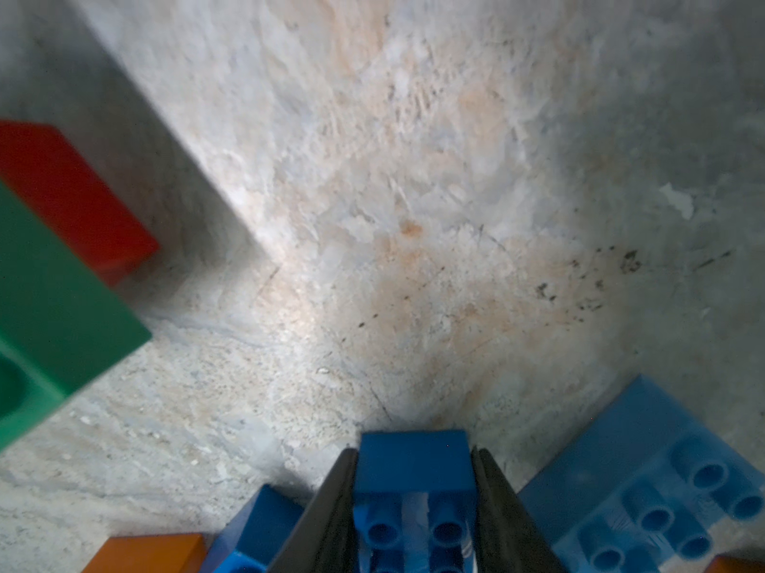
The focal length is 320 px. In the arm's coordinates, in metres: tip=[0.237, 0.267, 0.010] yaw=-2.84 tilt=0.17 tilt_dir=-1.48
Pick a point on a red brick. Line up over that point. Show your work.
Red brick: pixel (64, 198)
Going straight down, the gripper lands at: (407, 467)
Gap right in the image ≈ -0.071 m
Gap up in the image ≈ 0.072 m
Image right, in the arm's axes = (cos(yaw), sin(yaw)) = (cos(-2.84), sin(-2.84)) = (-0.955, -0.297)
Image up, in the arm's axes = (-sin(yaw), cos(yaw)) = (0.297, -0.955)
Move = gap right × image right + gap up × image up = -0.071 × (-0.955, -0.297) + 0.072 × (0.297, -0.955) = (0.089, -0.048) m
Target = tip + move = (0.237, 0.267) + (0.089, -0.048) = (0.326, 0.219) m
Distance to move = √(0.089² + (-0.048)²) = 0.101 m
Lined up before the move (within 0.02 m)? 0.101 ≥ 0.02, so no
